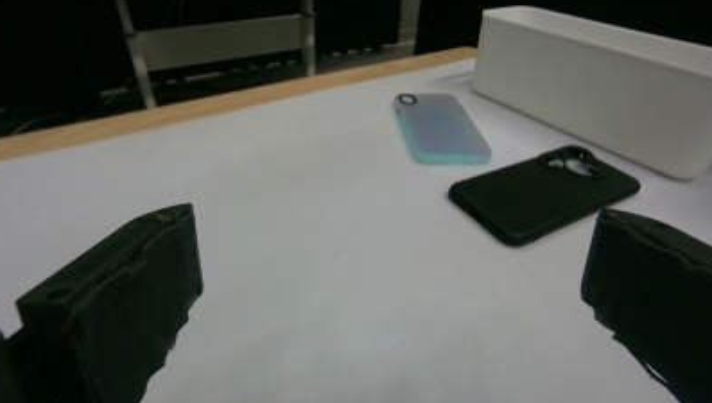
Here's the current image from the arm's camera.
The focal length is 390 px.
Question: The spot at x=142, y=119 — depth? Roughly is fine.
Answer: approximately 18in

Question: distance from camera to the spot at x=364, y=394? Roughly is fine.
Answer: approximately 7in

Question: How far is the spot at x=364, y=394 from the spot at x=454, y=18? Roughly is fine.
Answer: approximately 58in

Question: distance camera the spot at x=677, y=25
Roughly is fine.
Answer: approximately 29in

